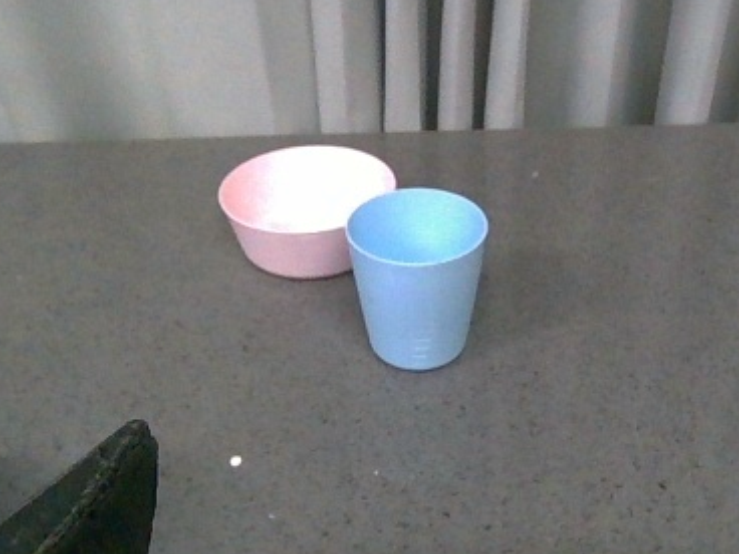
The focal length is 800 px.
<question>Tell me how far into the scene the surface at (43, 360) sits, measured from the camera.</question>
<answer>47.3 cm.</answer>
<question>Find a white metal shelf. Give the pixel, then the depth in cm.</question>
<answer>I can't spot any white metal shelf.</answer>
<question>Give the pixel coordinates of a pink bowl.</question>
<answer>(302, 209)</answer>
